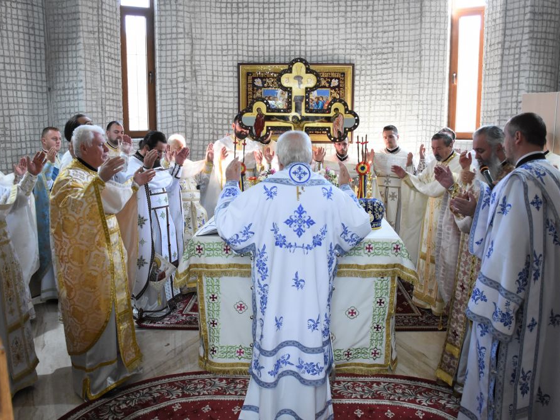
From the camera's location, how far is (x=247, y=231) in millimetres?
3158

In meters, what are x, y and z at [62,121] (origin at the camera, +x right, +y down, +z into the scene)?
(-3.05, -1.24, 7.31)

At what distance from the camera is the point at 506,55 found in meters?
7.22

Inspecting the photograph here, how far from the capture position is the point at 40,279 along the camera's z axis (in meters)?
6.00

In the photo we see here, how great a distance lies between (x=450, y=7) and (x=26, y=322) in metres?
7.52

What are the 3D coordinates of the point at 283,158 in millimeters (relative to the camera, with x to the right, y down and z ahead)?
(24, -313, 3174)

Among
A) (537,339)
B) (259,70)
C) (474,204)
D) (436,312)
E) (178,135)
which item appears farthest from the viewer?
(259,70)

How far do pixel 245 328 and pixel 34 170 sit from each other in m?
2.11

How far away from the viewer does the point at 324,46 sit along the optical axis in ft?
28.1

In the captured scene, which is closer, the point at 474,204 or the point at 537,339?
the point at 537,339

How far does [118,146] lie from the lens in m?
6.81

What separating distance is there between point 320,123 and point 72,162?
5163 mm

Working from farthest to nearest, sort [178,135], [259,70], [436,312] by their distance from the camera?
[259,70] → [178,135] → [436,312]

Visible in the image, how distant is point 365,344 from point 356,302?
14.5 inches

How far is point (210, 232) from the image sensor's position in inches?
162

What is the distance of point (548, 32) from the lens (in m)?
7.09

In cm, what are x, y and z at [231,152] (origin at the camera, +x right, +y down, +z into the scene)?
(-67, -81, 721)

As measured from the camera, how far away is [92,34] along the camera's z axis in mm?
7251

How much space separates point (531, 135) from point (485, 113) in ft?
16.8

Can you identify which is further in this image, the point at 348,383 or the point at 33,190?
the point at 33,190

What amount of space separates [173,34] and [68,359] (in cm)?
555

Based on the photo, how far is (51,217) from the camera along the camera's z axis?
12.2 ft

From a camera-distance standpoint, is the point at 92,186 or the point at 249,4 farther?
the point at 249,4
